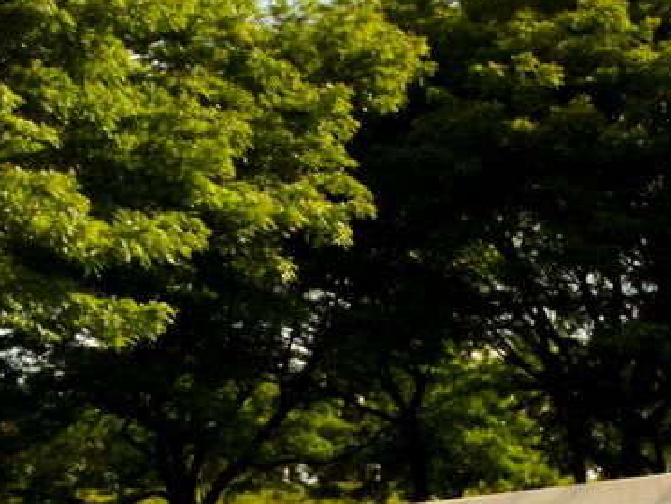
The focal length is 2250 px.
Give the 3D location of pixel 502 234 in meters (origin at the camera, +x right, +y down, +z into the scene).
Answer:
(2.27, -0.23, 30.76)

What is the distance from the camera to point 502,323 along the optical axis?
106 feet

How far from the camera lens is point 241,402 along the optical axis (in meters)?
33.5

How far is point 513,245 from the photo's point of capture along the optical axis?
30902mm

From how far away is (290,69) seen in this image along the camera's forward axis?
26487 mm

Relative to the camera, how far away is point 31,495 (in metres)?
37.3

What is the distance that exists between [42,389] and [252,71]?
24.9ft

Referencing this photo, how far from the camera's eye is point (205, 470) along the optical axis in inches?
1504

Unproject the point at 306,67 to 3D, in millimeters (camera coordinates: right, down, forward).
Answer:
(-364, -2300, 28213)

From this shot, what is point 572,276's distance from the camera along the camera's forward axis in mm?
31816

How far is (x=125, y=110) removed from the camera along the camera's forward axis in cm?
2157

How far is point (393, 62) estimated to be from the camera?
2870cm

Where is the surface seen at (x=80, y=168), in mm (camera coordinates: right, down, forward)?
(-2468, -805, 21732)
